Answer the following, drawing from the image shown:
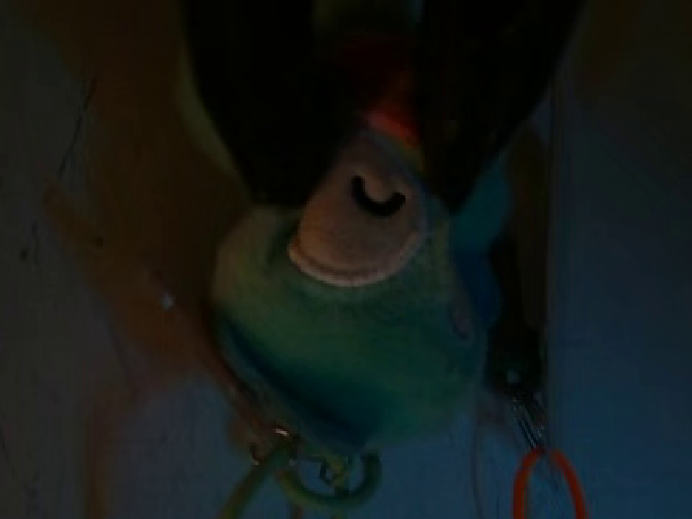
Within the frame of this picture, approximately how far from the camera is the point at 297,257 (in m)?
0.094

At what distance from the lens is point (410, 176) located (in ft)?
0.299

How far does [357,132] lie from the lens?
93mm

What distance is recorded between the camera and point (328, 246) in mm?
92

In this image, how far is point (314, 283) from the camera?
9.4 cm

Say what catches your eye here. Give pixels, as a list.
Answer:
- plush (348, 309)
